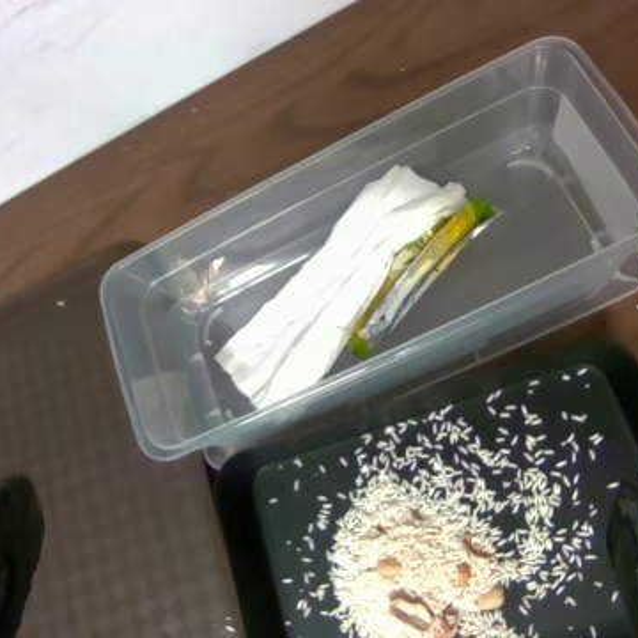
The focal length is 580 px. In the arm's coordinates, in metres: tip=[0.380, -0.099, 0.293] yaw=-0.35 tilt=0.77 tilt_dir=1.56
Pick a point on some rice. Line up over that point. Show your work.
Rice: at (445, 543)
Spot straight below the gripper: (459, 498)
Offset right in the picture: about -0.009 m
Offset up in the picture: about -0.027 m
Picture right, in the arm's axes = (cos(yaw), sin(yaw)) = (cos(-0.35), sin(-0.35)) = (0.939, -0.343)
Picture up, in the arm's axes = (-sin(yaw), cos(yaw)) = (0.343, 0.939)
Move = offset right * picture right + offset up * picture up = -0.009 * (0.939, -0.343) + (-0.027) * (0.343, 0.939) = (-0.018, -0.022) m
Goal = tip + move = (0.380, -0.099) + (-0.018, -0.022) = (0.362, -0.121) m
Length of the move = sqrt((-0.018)^2 + (-0.022)^2) = 0.028 m
Already lined up (within 0.02 m)? 0.028 >= 0.02, so no
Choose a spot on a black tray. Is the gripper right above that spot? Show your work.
Black tray: at (286, 530)
Spot straight below the gripper: (459, 498)
Offset right in the picture: about -0.116 m
Offset up in the picture: about -0.022 m
Picture right, in the arm's axes = (cos(yaw), sin(yaw)) = (cos(-0.35), sin(-0.35)) = (0.939, -0.343)
Picture up, in the arm's axes = (-sin(yaw), cos(yaw)) = (0.343, 0.939)
Move = offset right * picture right + offset up * picture up = -0.116 * (0.939, -0.343) + (-0.022) * (0.343, 0.939) = (-0.116, 0.019) m
Goal = tip + move = (0.380, -0.099) + (-0.116, 0.019) = (0.264, -0.080) m
Length of the move = sqrt((-0.116)^2 + 0.019^2) = 0.118 m
Lined up (within 0.02 m)? 0.118 >= 0.02, so no
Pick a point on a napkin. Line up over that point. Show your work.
Napkin: at (323, 291)
Spot straight below the gripper: (459, 498)
Offset right in the picture: about -0.083 m
Offset up in the picture: about 0.139 m
Picture right, in the arm's axes = (cos(yaw), sin(yaw)) = (cos(-0.35), sin(-0.35)) = (0.939, -0.343)
Picture up, in the arm's axes = (-sin(yaw), cos(yaw)) = (0.343, 0.939)
Move = offset right * picture right + offset up * picture up = -0.083 * (0.939, -0.343) + 0.139 * (0.343, 0.939) = (-0.030, 0.159) m
Goal = tip + move = (0.380, -0.099) + (-0.030, 0.159) = (0.350, 0.060) m
Length of the move = sqrt((-0.030)^2 + 0.159^2) = 0.162 m
Already lined up (within 0.02 m)? 0.162 >= 0.02, so no
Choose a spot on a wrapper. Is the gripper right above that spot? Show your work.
Wrapper: at (426, 266)
Spot straight below the gripper: (459, 498)
Offset right in the picture: about -0.011 m
Offset up in the picture: about 0.148 m
Picture right, in the arm's axes = (cos(yaw), sin(yaw)) = (cos(-0.35), sin(-0.35)) = (0.939, -0.343)
Picture up, in the arm's axes = (-sin(yaw), cos(yaw)) = (0.343, 0.939)
Move = offset right * picture right + offset up * picture up = -0.011 * (0.939, -0.343) + 0.148 * (0.343, 0.939) = (0.040, 0.143) m
Goal = tip + move = (0.380, -0.099) + (0.040, 0.143) = (0.420, 0.044) m
Length of the move = sqrt(0.040^2 + 0.143^2) = 0.148 m
Lined up (within 0.02 m)? 0.148 >= 0.02, so no
